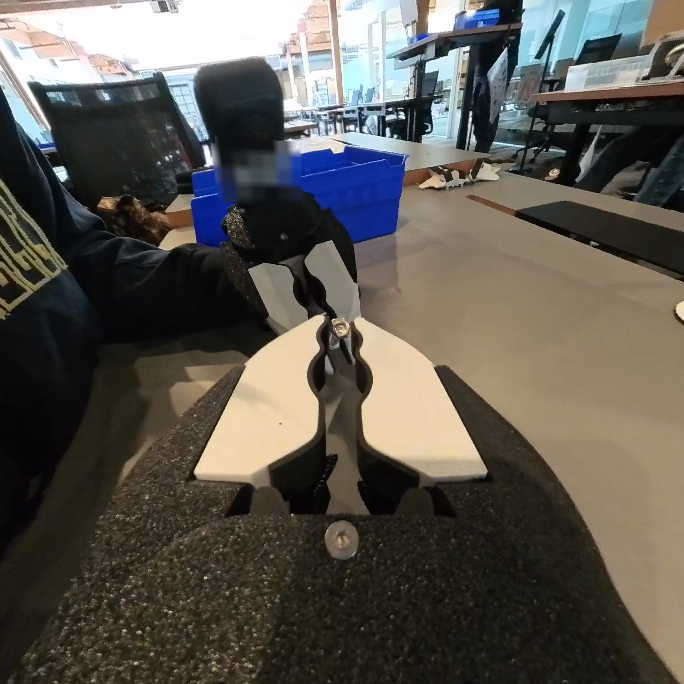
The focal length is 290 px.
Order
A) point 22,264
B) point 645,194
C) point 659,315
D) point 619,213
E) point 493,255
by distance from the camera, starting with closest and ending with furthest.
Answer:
point 22,264
point 659,315
point 493,255
point 619,213
point 645,194

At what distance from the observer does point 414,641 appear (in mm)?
38

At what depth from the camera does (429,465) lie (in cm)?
6.4

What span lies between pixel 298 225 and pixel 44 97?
1526 mm

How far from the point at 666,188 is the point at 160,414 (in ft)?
7.366

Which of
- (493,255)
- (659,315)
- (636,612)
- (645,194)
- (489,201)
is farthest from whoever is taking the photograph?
(645,194)

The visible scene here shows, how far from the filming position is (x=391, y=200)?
41.5 cm

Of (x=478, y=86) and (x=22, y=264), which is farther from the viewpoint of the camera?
(x=478, y=86)

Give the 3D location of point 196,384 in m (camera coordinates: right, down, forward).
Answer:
(-0.122, 0.036, 0.241)

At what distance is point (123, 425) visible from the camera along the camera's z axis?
0.708ft

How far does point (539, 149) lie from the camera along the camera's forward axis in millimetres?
3541

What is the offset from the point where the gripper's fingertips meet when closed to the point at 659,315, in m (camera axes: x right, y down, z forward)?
(0.271, -0.013, 0.102)

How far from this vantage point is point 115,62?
4941 mm

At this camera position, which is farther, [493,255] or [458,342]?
[493,255]

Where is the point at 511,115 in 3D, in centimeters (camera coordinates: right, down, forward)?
(272.7, -365.0, 462.0)

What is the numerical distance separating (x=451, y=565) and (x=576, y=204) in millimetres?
609

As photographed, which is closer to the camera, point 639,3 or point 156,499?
point 156,499

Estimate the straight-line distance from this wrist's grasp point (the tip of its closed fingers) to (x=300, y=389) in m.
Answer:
0.064

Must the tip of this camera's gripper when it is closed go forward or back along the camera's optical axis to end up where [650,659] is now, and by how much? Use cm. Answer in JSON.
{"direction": "back", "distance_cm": 10.3}

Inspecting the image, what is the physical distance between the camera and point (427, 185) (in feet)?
2.053

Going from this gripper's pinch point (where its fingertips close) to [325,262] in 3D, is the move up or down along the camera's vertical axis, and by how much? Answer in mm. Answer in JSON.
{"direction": "up", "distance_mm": 46}

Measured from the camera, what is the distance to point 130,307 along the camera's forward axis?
0.865ft

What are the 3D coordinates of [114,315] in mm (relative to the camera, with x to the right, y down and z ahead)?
(-211, -24, 266)

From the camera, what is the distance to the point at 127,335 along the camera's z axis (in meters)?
0.283

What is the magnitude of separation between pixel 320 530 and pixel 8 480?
21.2cm

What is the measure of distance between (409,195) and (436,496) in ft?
2.176

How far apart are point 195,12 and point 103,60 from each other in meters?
1.759
